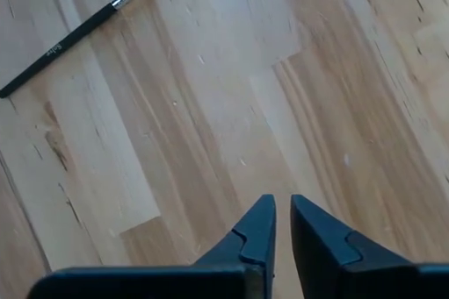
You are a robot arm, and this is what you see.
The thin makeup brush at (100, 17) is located 18.4 centimetres from the end effector's fingertips.
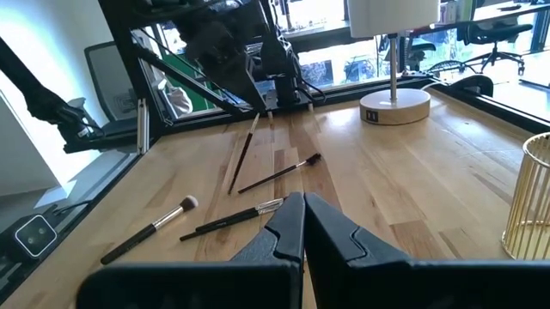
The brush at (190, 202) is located 33.9 centimetres from the end effector's fingertips.
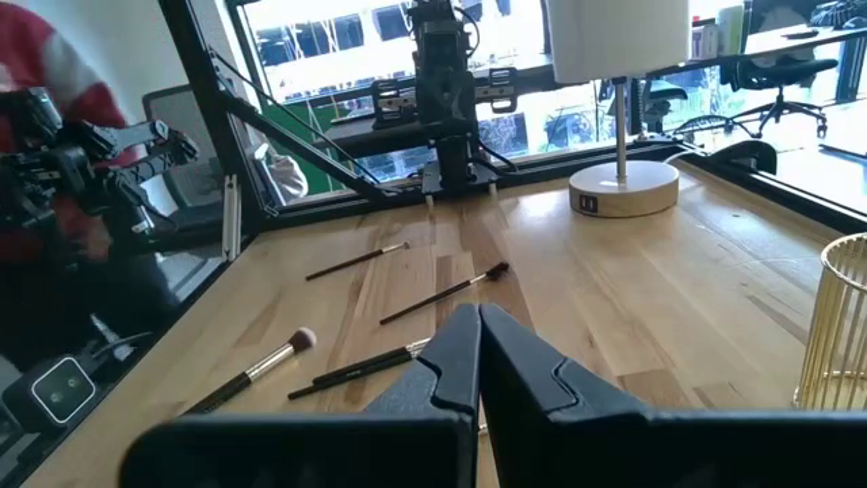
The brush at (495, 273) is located 37.5 centimetres from the end effector's fingertips.
